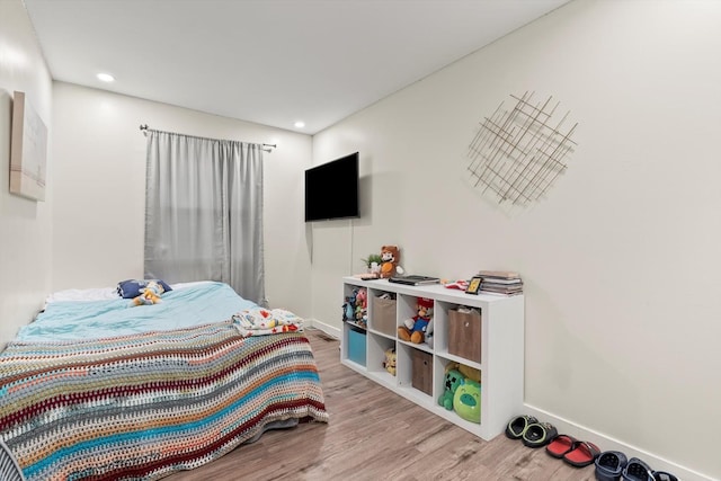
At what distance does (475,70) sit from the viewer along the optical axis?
2498 millimetres

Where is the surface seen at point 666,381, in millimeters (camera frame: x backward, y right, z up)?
(-1654, 1477, -680)

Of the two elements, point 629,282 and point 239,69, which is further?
point 239,69

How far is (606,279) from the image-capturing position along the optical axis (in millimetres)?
1849

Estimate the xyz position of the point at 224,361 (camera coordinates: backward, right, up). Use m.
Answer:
(-1.84, -0.73, -0.65)

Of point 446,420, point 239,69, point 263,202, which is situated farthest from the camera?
point 263,202

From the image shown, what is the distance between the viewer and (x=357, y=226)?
12.1ft

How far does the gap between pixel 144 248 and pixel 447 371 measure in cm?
305

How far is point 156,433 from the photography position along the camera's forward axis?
1626mm

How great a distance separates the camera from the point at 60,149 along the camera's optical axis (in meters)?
3.06

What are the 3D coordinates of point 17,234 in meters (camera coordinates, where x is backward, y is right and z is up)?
(-1.91, -1.91, 0.03)

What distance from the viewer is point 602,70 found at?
1879 millimetres

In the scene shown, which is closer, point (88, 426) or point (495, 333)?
point (88, 426)

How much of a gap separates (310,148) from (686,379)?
4096mm

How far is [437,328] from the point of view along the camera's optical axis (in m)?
2.30

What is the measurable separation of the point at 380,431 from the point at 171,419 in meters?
1.14

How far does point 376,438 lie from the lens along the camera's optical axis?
1979mm

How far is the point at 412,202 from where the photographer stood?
3.01 metres

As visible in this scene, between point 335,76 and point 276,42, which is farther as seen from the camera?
point 335,76

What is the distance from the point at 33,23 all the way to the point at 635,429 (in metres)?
4.28

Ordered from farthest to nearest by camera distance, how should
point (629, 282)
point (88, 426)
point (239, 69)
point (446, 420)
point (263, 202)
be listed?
point (263, 202)
point (239, 69)
point (446, 420)
point (629, 282)
point (88, 426)

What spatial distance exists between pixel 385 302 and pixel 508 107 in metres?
1.65

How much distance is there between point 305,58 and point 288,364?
2.21m
